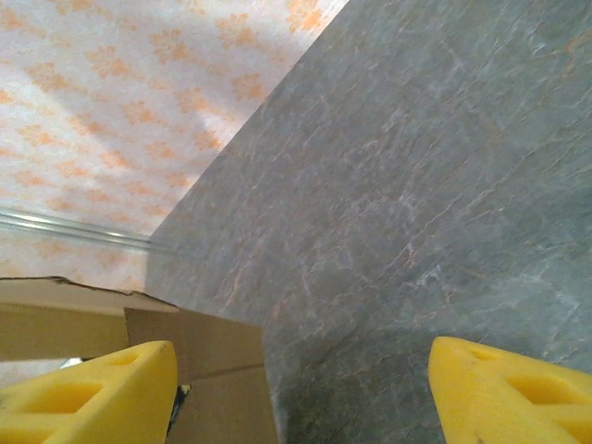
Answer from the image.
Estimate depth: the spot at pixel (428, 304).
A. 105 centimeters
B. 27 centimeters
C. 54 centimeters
B. 27 centimeters
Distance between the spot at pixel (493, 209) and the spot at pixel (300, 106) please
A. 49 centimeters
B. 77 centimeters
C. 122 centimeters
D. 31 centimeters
D. 31 centimeters
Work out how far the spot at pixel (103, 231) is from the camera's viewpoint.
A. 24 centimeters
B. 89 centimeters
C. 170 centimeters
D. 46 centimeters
B. 89 centimeters
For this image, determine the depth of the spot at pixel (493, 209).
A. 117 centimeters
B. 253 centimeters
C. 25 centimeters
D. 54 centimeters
C. 25 centimeters
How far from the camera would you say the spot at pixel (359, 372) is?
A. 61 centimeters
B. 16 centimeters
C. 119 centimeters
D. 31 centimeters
D. 31 centimeters
